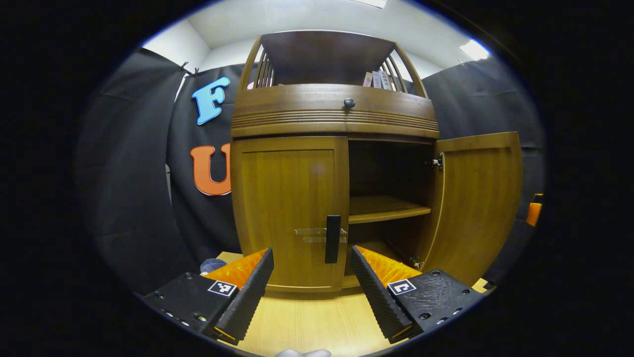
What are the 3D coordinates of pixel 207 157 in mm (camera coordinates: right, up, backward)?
(-418, 101, -503)

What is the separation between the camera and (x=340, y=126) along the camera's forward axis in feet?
0.763

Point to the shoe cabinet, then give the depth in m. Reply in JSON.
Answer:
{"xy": [297, 198], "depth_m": 0.242}

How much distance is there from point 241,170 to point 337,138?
0.161 m

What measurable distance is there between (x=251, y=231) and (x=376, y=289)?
0.749 ft

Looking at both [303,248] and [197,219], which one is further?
[197,219]

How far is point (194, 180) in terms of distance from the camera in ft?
1.630

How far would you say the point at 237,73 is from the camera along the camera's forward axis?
496mm

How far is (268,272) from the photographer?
112 millimetres

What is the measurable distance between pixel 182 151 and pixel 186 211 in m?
0.283

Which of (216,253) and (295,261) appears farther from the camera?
(216,253)

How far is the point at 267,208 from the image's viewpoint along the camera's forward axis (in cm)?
24.1

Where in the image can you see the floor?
[307, 317]

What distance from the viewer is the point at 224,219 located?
1.728 feet

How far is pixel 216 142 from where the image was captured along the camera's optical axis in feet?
1.670

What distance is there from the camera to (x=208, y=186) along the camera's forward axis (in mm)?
512

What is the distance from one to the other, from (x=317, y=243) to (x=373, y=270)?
172 mm

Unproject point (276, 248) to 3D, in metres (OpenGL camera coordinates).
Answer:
(-0.068, -0.135, -0.247)
